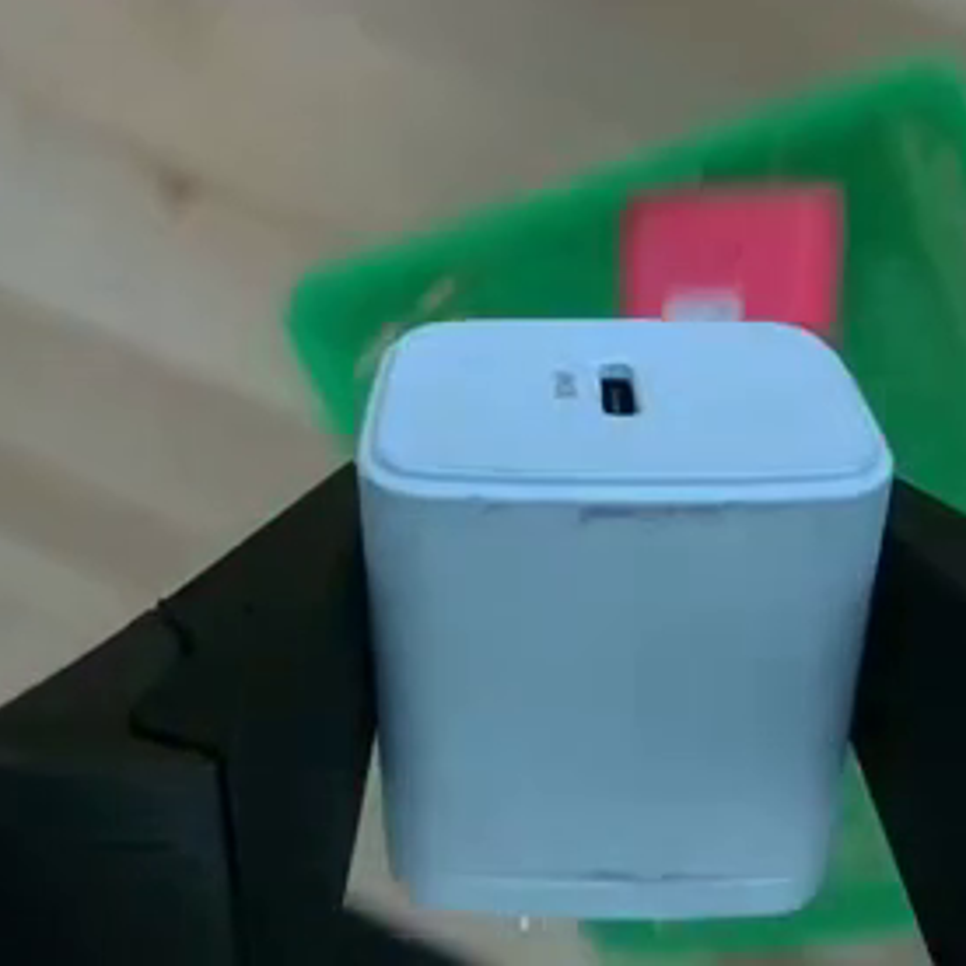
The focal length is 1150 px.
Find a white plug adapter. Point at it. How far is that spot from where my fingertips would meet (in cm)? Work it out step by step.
Where the fingertips would meet: at (624, 523), depth ≈ 10.9 cm
White plug adapter: at (628, 474), depth ≈ 7.8 cm
Forward = object depth − fingertip depth = 7.8 − 10.9 = -3.1 cm
Right of the fingertips ≈ -0.3 cm
Down from the fingertips ≈ -0.9 cm
Distance = √(forward² + right² + down²) = √((-3.1)² + (-0.3)² + (-0.9)²) = 3.2 cm
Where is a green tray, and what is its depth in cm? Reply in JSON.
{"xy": [946, 334], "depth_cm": 18.2}
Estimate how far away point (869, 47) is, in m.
0.210
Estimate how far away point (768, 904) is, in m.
0.094
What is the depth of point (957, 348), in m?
0.182
